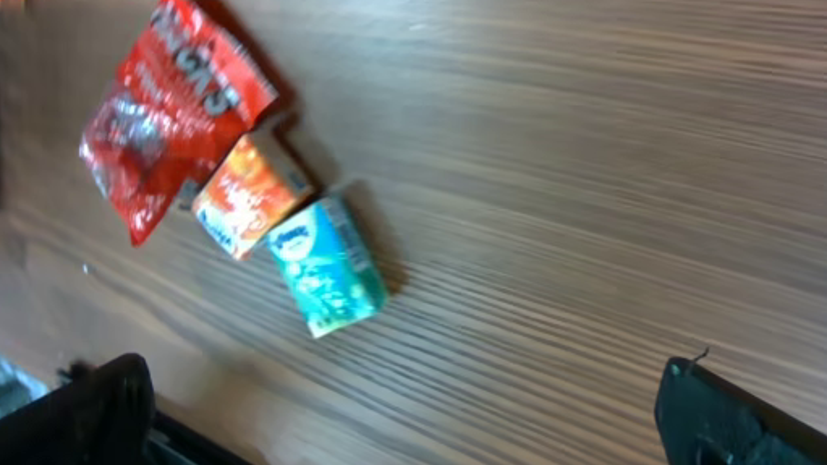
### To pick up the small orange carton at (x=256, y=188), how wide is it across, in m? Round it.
0.05 m

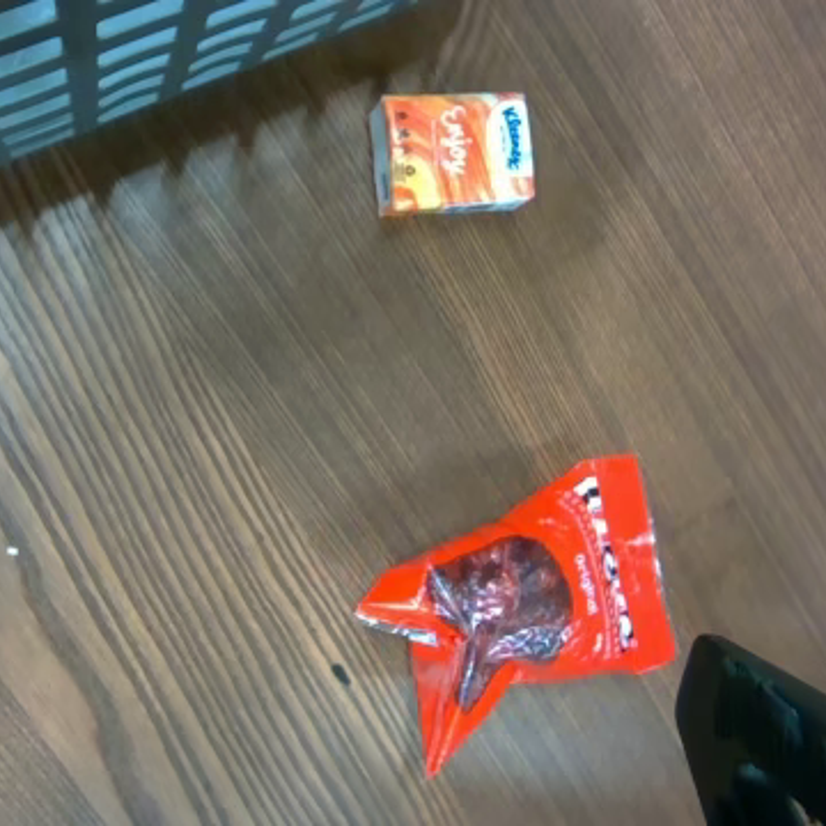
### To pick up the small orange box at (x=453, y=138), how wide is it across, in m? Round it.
0.08 m

